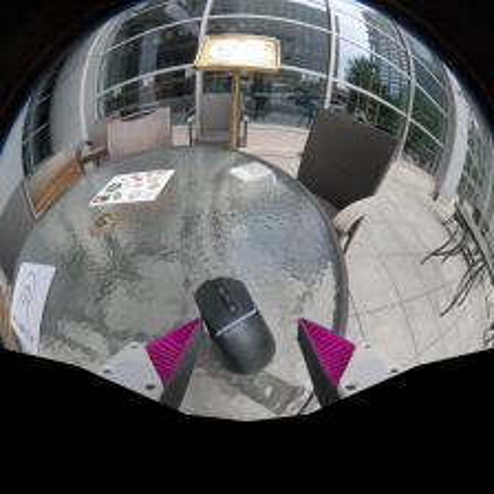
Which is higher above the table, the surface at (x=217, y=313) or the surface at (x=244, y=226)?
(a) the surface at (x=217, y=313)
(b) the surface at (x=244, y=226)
(a)
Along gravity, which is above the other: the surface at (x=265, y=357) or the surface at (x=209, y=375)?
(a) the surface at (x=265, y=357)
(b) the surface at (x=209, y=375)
(a)
